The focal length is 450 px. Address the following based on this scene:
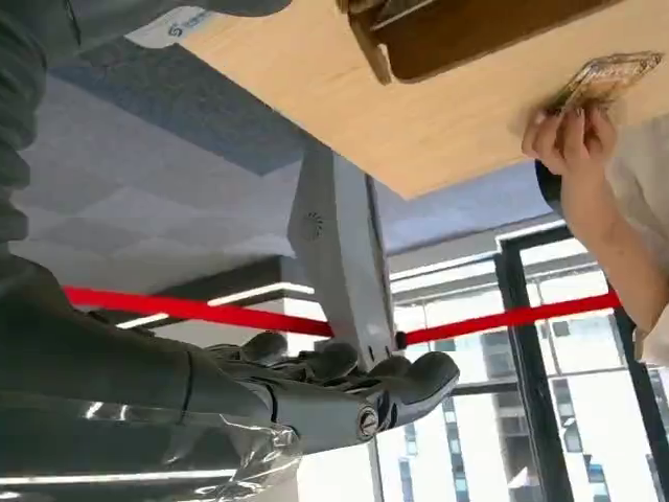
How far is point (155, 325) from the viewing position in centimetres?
381.2

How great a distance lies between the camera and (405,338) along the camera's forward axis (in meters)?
1.59

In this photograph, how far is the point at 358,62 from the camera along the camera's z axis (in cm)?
37.2

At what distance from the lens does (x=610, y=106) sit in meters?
0.48
